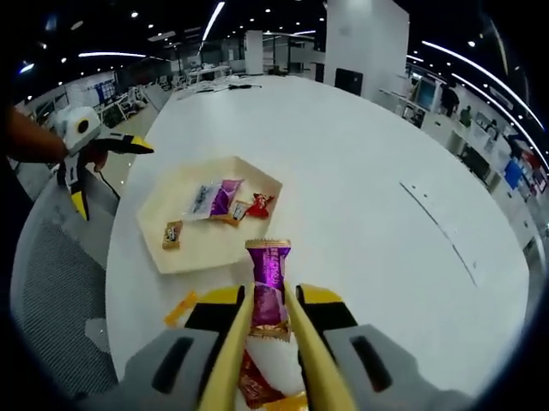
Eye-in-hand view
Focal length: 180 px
how far away is the purple candy at (265, 289) from the camera in this shot
Measure in centimeters. Format: JSON
Answer:
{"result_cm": 12.6}
Let me know the depth of the tray at (154, 224). Measure in centimeters. Format: JSON
Answer:
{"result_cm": 23.4}
which is nearer, the tabletop at (369, 222) or the point at (371, 297)
Format: JSON
Answer:
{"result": "point at (371, 297)"}
What's the distance from my viewpoint to the point at (170, 146), in centimeters? Format: JSON
Answer:
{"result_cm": 42.0}
Compare the depth of the point at (348, 269) and the point at (223, 358). Which is farther? Format: JSON
Answer:
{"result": "point at (348, 269)"}
